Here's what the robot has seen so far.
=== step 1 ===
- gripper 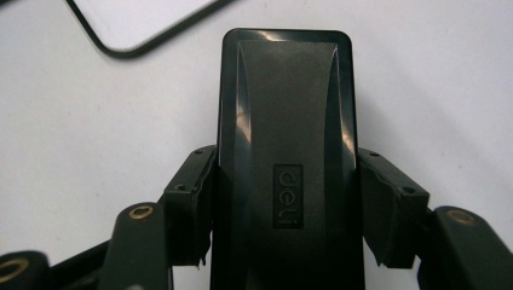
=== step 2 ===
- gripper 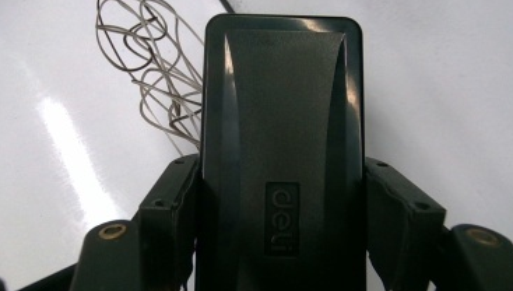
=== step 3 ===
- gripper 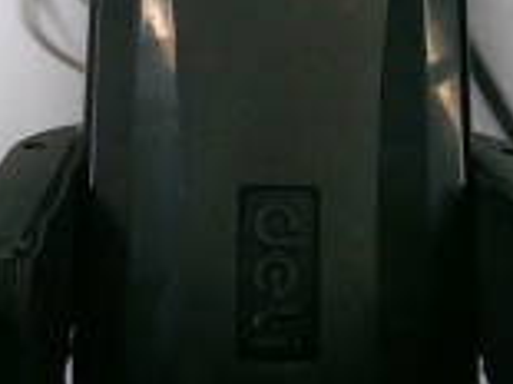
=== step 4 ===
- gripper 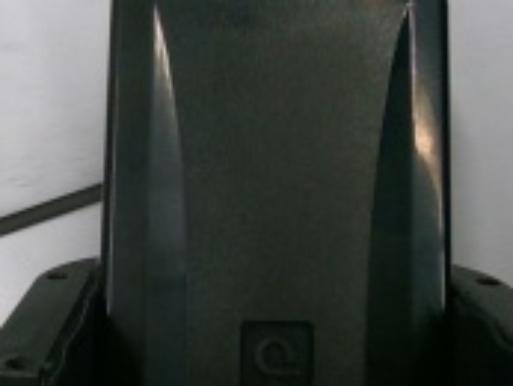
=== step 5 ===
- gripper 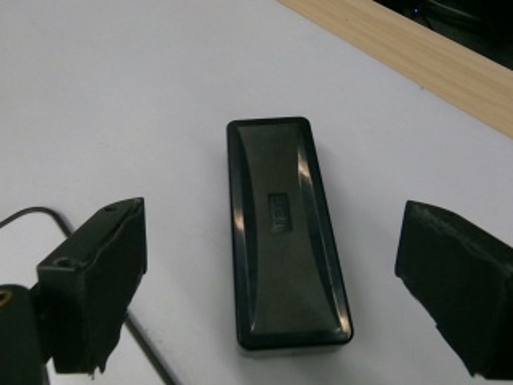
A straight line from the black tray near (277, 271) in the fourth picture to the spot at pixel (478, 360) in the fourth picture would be 2.5 cm long.
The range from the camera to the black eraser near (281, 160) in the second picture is 7.8 cm.
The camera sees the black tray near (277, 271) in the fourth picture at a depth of 7.8 cm.
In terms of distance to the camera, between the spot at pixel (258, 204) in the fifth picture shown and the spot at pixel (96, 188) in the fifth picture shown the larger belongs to the spot at pixel (96, 188) in the fifth picture shown.
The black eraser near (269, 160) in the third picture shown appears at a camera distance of 7.8 cm.
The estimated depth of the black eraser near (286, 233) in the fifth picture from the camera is 17.0 cm.
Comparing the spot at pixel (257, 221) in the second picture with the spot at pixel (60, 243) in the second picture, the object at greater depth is the spot at pixel (60, 243) in the second picture.
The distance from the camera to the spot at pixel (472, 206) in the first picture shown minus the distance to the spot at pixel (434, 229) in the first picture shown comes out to 6.1 cm.
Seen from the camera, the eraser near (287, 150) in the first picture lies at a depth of 7.9 cm.
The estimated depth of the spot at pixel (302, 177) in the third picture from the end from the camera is 7.9 cm.
